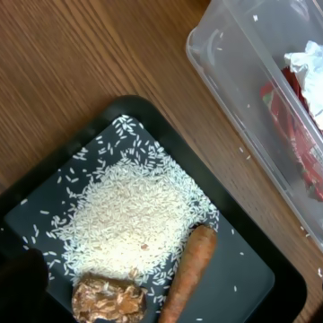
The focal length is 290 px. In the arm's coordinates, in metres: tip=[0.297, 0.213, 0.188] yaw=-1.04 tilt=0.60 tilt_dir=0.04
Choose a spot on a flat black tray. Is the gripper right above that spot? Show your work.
Flat black tray: pixel (33, 202)
Going straight down, the gripper lands at: (123, 208)
Offset right in the image: about -0.078 m
Offset up in the image: about 0.006 m
Image right, in the arm's axes = (cos(yaw), sin(yaw)) = (cos(-1.04), sin(-1.04)) = (0.506, -0.862)
Image up, in the arm's axes = (-sin(yaw), cos(yaw)) = (0.862, 0.506)
Move = offset right * image right + offset up * image up = -0.078 * (0.506, -0.862) + 0.006 * (0.862, 0.506) = (-0.034, 0.070) m
Goal = tip + move = (0.297, 0.213) + (-0.034, 0.070) = (0.263, 0.283) m
Length of the move = sqrt((-0.034)^2 + 0.070^2) = 0.078 m
Lined up (within 0.02 m)? 0.078 >= 0.02, so no
